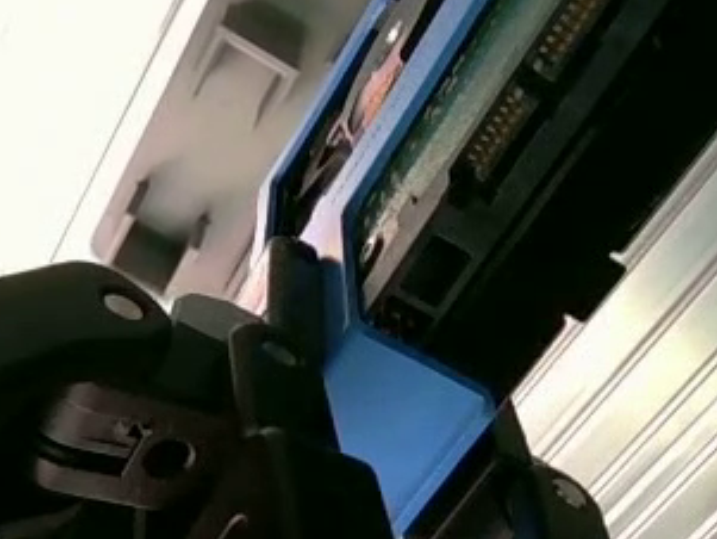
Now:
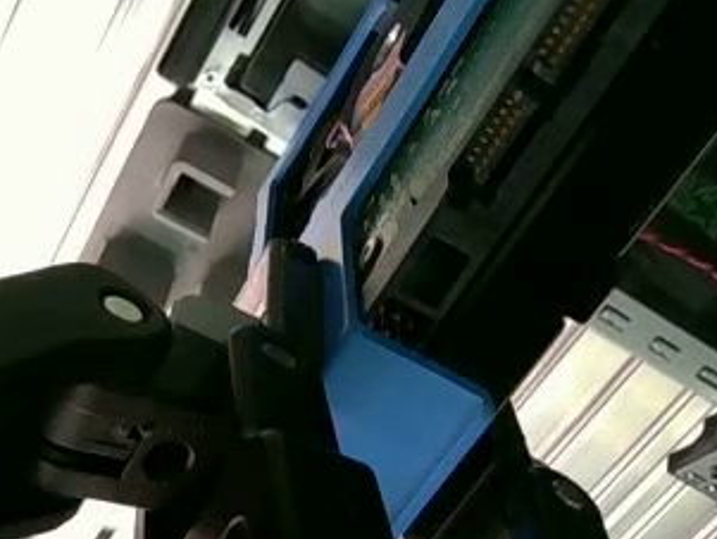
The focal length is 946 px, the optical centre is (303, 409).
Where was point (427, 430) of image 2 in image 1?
moved
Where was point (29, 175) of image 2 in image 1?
out of view
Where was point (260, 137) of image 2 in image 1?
out of view
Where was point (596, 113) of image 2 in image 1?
moved
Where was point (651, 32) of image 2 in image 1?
moved
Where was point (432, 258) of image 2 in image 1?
moved
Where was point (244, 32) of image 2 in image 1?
out of view
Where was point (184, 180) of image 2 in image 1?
out of view
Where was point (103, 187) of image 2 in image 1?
out of view
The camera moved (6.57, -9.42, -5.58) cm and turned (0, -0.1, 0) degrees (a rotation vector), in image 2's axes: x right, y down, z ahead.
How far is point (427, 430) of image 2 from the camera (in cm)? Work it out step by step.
In image 1: it moved, so can't triangulate
Depth: about 14.0 cm
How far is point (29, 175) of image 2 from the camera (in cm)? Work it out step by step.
In image 1: out of view, so can't triangulate
Depth: about 46.3 cm
